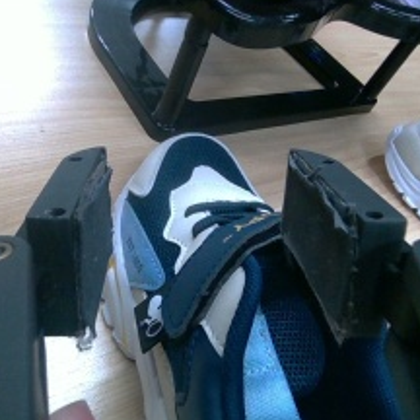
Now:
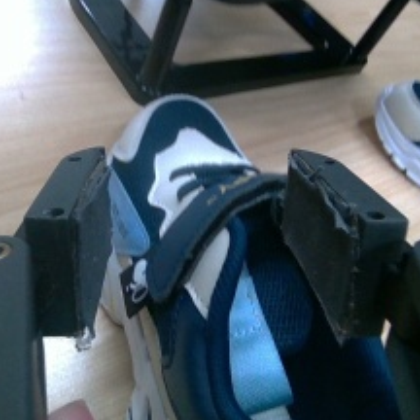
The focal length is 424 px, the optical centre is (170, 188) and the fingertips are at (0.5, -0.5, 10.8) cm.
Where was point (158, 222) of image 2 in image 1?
[173, 257]
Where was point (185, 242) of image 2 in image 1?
[201, 278]
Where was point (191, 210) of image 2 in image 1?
[206, 247]
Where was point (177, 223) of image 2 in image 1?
[192, 258]
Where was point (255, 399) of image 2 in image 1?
out of view
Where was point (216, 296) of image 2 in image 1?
[232, 335]
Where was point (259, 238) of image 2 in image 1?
[273, 276]
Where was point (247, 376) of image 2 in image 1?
[261, 415]
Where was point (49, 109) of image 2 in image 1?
[68, 143]
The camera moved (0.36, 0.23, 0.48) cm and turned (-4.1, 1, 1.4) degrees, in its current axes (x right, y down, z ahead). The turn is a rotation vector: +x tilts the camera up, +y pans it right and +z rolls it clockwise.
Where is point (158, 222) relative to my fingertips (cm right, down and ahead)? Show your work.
Match in image 1: (173, 257)
Lens distortion: small
Corrected for the turn = (173, 257) rotated by (4.1, -1, -1.4) degrees = (167, 226)
Disparity in x = 167 − 158 = 9 px, too small to triangulate
Estimated depth ≈ 17.0 cm
Right of the camera = (x − centre x) × depth ÷ focal length = (158 − 170) × 17.0 ÷ 424 = -0.5 cm
Down from the camera = (y − centre y) × depth ÷ focal length = (222 − 188) × 17.0 ÷ 424 = 1.4 cm
Offset = (right, down, depth) − fingertips = (-0.5, 1.4, 17.0) − (0.5, -0.5, 10.8) = (-1.0, 1.9, 6.2) cm
Between the fingers? no
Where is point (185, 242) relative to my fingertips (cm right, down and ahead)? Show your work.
Match in image 1: (201, 278)
Lens distortion: small
Corrected for the turn = (201, 278) rotated by (4.1, -1, -1.4) degrees = (195, 246)
Disparity in x = 195 − 185 = 10 px
Pixels from centre = 195 − 170 = 25 px
Depth = (focal length × move right − pixels from centre × move ahead) ÷ disparity = (424 × 0.36 − 25 × 0.48) ÷ 10 = (152.64 − 12) ÷ 10 = 140.64 ÷ 10 = 14.1 cm
Right of the camera = (x − centre x) × depth ÷ focal length = (185 − 170) × 14.1 ÷ 424 = 0.5 cm
Down from the camera = (y − centre y) × depth ÷ focal length = (242 − 188) × 14.1 ÷ 424 = 1.8 cm
Offset = (right, down, depth) − fingertips = (0.5, 1.8, 14.1) − (0.5, -0.5, 10.8) = (0.0, 2.3, 3.3) cm
Between the fingers? no
